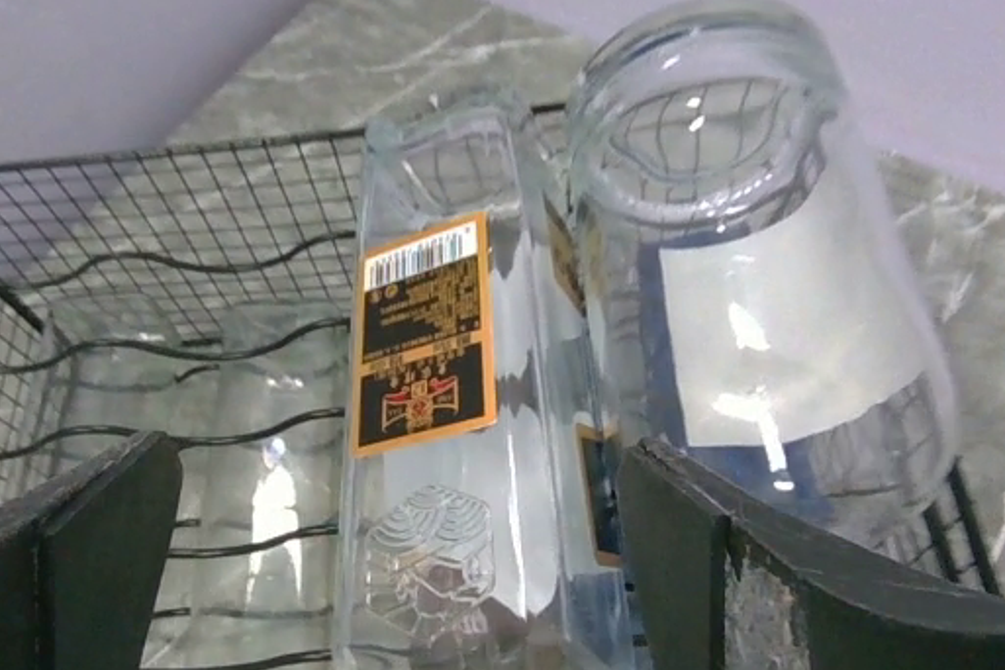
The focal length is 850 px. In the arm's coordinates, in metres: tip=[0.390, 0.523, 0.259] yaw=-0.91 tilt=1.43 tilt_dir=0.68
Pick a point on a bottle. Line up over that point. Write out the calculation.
Bottle: at (480, 620)
Going straight down, the gripper lands at: (444, 578)
Error right in the image ≈ 0.009 m
Error up in the image ≈ -0.010 m
Image right, in the arm's axes = (cos(yaw), sin(yaw)) = (cos(-0.91), sin(-0.91)) = (0.614, -0.790)
Image up, in the arm's axes = (-sin(yaw), cos(yaw)) = (0.790, 0.614)
Move = error right * image right + error up * image up = 0.009 * (0.614, -0.790) + (-0.010) * (0.790, 0.614) = (-0.002, -0.013) m
New position = tip + move = (0.390, 0.523) + (-0.002, -0.013) = (0.388, 0.510) m
Length of the move = sqrt((-0.002)^2 + (-0.013)^2) = 0.013 m
Lined up already (within 0.02 m)? 0.013 < 0.02, so yes
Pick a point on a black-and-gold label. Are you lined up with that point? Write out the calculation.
Black-and-gold label: at (424, 355)
Going straight down, the gripper lands at: (444, 578)
Error right in the image ≈ -0.005 m
Error up in the image ≈ 0.063 m
Image right, in the arm's axes = (cos(yaw), sin(yaw)) = (cos(-0.91), sin(-0.91)) = (0.614, -0.790)
Image up, in the arm's axes = (-sin(yaw), cos(yaw)) = (0.790, 0.614)
Move = error right * image right + error up * image up = -0.005 * (0.614, -0.790) + 0.063 * (0.790, 0.614) = (0.047, 0.043) m
New position = tip + move = (0.390, 0.523) + (0.047, 0.043) = (0.437, 0.566) m
Length of the move = sqrt(0.047^2 + 0.043^2) = 0.064 m
Lined up (within 0.02 m)? 0.064 >= 0.02, so no
